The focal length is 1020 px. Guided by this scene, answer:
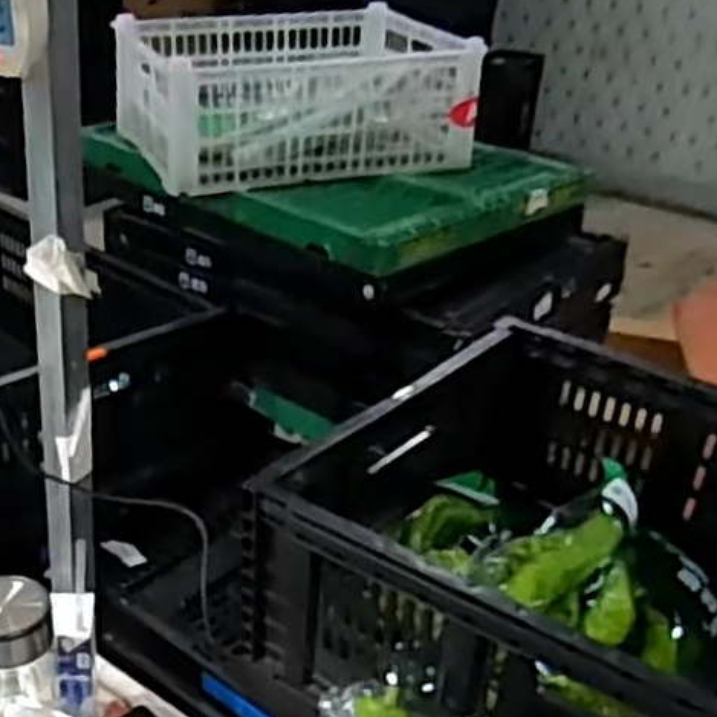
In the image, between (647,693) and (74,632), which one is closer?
(647,693)

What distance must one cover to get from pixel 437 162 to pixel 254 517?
0.723m

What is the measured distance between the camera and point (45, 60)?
0.711 metres

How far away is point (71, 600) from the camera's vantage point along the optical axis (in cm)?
78.5

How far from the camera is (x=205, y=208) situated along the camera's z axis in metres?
1.259

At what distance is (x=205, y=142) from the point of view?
4.038ft

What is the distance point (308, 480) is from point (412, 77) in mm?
682

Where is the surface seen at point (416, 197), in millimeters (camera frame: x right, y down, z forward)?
(64, -189, 1292)

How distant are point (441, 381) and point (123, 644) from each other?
0.394 m

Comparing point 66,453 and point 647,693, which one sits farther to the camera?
point 66,453

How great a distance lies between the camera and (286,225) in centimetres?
119.7

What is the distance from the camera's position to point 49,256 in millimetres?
772

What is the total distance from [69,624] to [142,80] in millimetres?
788

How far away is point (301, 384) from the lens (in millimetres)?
1267

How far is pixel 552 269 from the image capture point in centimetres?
131.1

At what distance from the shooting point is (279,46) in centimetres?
141.9

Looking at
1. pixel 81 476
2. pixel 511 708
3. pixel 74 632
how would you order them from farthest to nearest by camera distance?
pixel 81 476 → pixel 74 632 → pixel 511 708

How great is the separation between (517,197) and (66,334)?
25.71 inches

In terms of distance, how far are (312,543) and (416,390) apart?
22.9 cm

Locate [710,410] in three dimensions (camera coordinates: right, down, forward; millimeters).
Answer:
(296, 49, 934)

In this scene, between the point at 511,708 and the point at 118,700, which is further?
the point at 118,700

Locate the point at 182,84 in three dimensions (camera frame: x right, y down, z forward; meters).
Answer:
(-0.205, -0.311, 1.206)

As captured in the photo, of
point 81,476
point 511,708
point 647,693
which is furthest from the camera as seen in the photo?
point 81,476
